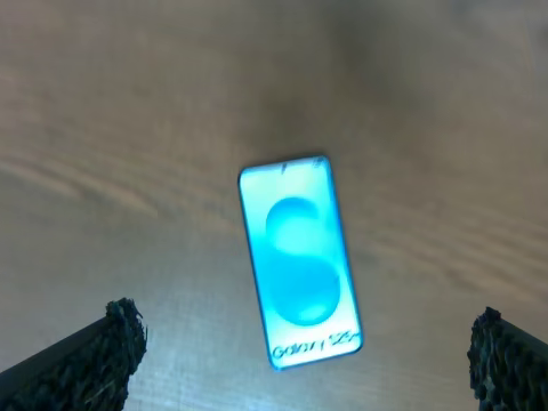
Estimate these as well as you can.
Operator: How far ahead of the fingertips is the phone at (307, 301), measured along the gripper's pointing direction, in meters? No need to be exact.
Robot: 0.16 meters
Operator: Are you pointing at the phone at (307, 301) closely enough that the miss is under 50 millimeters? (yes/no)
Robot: no
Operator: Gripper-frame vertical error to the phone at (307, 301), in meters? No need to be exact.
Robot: down by 0.12 meters
